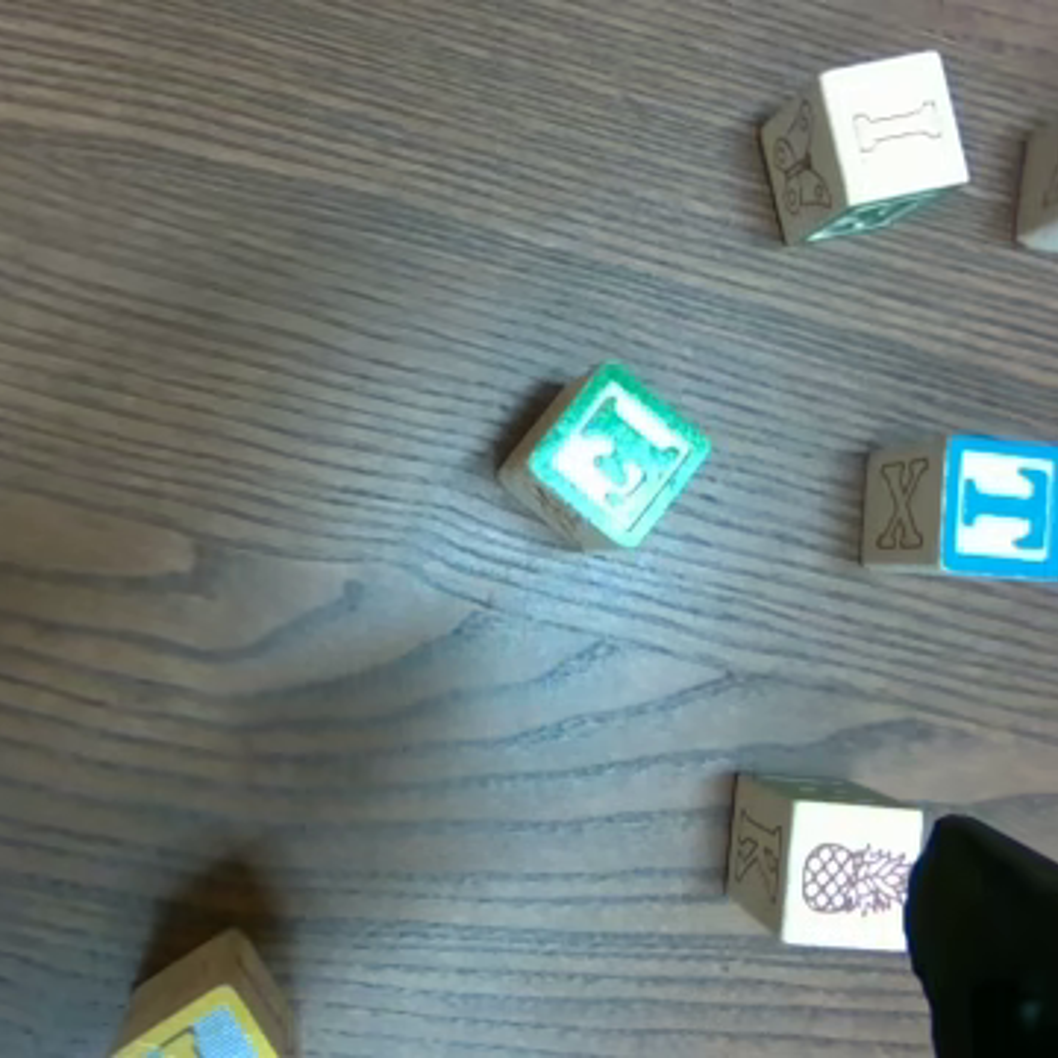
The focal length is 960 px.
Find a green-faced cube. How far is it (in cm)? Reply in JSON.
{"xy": [612, 454], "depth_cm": 20.2}
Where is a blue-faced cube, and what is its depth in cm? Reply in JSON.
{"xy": [965, 495], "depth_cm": 20.9}
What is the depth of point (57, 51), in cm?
22.5
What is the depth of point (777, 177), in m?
0.24
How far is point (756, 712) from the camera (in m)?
0.23
